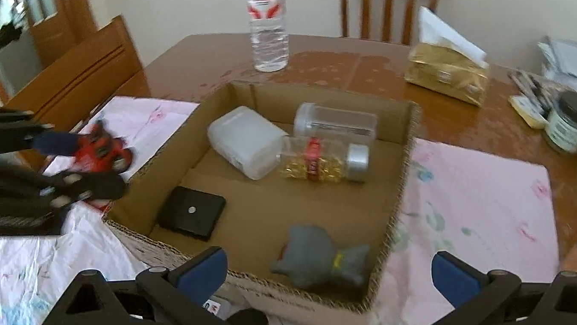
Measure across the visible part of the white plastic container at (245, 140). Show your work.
True size ≈ 6.6 cm
Edges: (230, 163), (265, 118)
Size in pixels = √((265 − 230)² + (163 − 118)²) = 57 px
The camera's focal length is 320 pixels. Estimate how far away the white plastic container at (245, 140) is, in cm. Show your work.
Depth = focal length × true size ÷ size in pixels = 320 × 6.6 ÷ 57 = 37.1 cm
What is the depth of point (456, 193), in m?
0.35
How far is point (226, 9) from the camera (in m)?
1.29
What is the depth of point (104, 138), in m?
0.17
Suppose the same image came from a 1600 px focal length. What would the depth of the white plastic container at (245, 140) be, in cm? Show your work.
Depth = focal length × true size ÷ size in pixels = 1600 × 6.6 ÷ 57 = 185.3 cm
